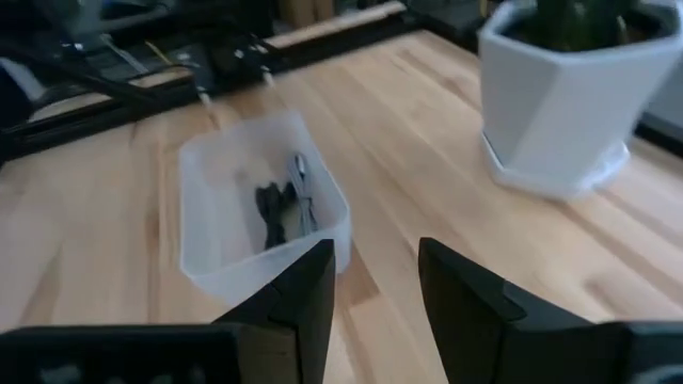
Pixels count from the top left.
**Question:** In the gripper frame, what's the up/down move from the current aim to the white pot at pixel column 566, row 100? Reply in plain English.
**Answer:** 3.1 cm up in the wrist view.

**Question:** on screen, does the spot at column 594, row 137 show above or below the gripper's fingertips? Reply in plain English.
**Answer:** In the picture, the spot at column 594, row 137 is above the gripper's fingertips.

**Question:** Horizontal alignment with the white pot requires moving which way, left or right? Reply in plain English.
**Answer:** Confirmed: right.

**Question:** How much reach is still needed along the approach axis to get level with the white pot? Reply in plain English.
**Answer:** 16.0 cm.

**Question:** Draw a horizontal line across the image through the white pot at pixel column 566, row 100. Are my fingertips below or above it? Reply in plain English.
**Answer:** In the image, the fingertips are below the white pot at pixel column 566, row 100.

